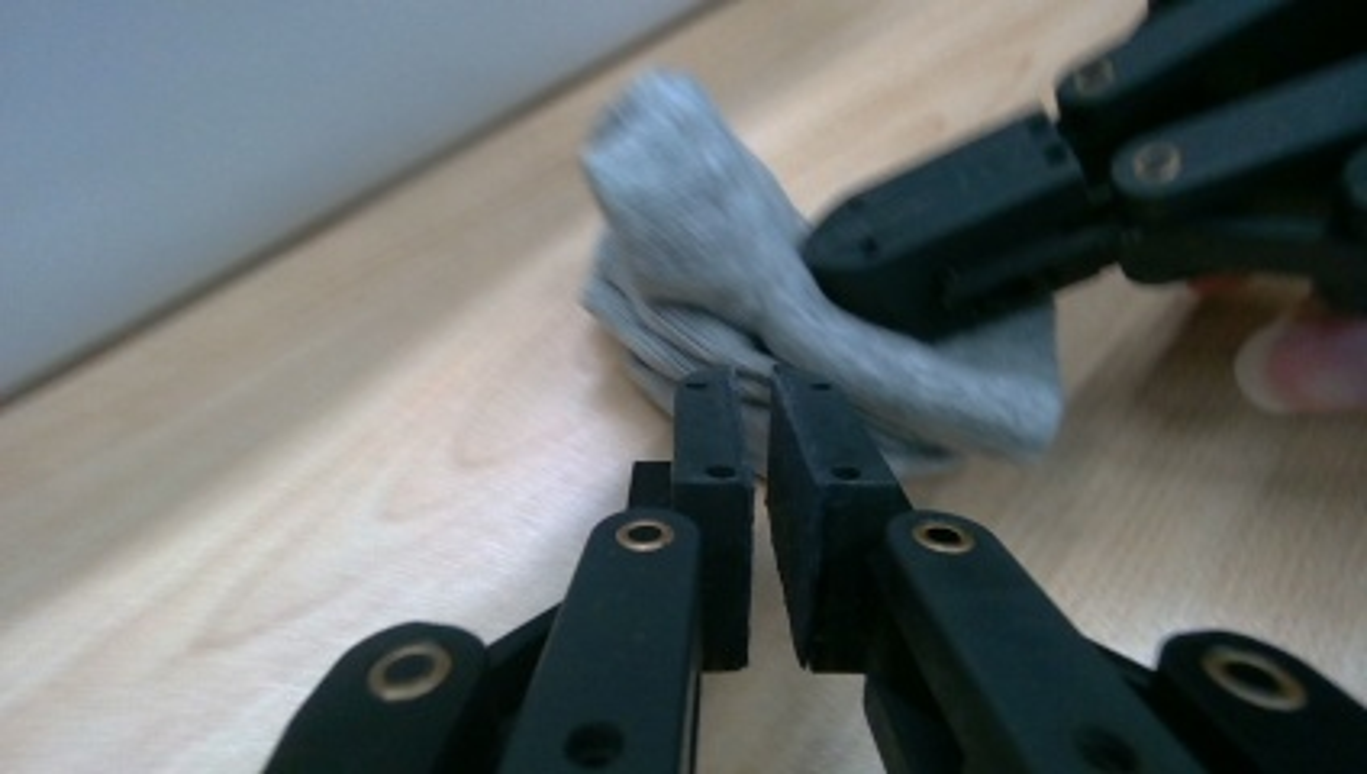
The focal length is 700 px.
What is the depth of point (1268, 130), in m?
0.080
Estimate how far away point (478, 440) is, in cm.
12.8
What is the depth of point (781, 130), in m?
0.186
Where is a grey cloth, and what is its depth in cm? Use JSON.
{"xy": [704, 298], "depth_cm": 10.0}
